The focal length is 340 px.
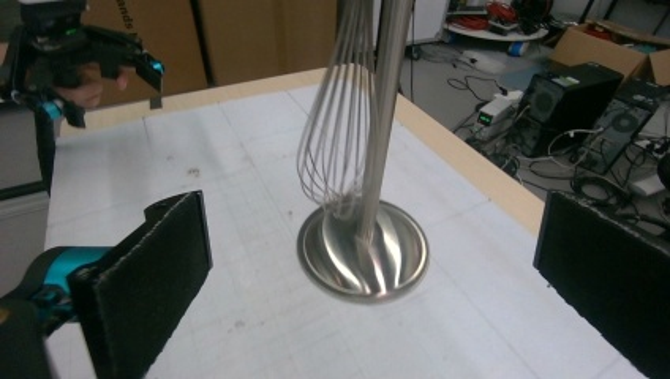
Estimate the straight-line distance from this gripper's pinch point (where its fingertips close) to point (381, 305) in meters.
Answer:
0.248

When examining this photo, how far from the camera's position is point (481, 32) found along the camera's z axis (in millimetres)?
2475

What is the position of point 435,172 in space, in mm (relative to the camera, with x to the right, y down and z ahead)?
(143, -23, 488)

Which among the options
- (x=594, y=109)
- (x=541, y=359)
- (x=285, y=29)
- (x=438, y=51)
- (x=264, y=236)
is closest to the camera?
(x=541, y=359)

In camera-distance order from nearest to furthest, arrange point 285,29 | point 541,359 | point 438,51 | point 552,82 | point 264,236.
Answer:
point 541,359, point 264,236, point 552,82, point 285,29, point 438,51

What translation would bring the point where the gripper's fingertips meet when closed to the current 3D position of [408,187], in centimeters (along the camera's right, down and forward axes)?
(9.0, -0.9, 35.1)

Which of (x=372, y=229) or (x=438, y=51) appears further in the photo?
(x=438, y=51)

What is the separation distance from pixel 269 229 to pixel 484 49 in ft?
8.956

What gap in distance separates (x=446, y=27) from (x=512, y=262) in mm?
2581

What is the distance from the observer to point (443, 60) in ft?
7.951

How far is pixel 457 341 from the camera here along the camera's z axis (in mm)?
309

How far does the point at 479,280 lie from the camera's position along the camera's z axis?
358mm

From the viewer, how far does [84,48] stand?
363 millimetres

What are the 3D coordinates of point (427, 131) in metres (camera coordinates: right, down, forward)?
(0.160, -0.099, 0.593)

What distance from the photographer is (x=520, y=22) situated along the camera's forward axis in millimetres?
2512

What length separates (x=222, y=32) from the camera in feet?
5.926

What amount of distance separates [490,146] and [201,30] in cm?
160.6

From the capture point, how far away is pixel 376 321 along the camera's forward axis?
1.056 feet

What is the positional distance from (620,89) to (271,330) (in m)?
1.773

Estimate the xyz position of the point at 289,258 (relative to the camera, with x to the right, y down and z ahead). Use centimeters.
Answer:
(-4.8, 7.5, 37.2)

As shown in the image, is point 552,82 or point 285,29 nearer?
point 552,82

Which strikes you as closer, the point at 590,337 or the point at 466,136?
the point at 590,337

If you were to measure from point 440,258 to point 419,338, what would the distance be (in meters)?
0.098

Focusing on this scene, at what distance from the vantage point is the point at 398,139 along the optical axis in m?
0.544

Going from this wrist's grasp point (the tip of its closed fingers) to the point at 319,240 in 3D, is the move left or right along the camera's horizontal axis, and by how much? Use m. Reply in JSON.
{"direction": "left", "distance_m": 0.025}

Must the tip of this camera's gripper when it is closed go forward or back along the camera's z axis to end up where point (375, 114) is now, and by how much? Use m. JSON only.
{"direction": "forward", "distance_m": 0.162}

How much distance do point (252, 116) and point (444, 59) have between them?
7.304ft
